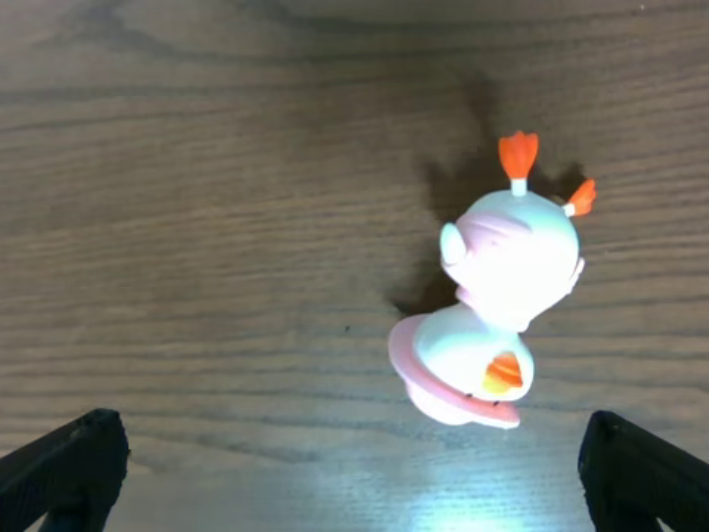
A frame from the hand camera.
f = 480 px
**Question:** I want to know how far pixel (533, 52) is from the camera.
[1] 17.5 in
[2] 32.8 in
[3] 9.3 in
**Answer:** 3

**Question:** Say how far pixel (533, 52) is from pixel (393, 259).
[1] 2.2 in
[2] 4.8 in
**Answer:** 2

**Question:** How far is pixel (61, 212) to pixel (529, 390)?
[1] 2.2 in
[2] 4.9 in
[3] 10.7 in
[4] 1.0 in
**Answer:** 3

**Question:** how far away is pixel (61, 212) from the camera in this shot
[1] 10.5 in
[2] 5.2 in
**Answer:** 1

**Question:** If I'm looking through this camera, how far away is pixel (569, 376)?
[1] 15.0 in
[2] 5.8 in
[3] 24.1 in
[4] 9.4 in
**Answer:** 4

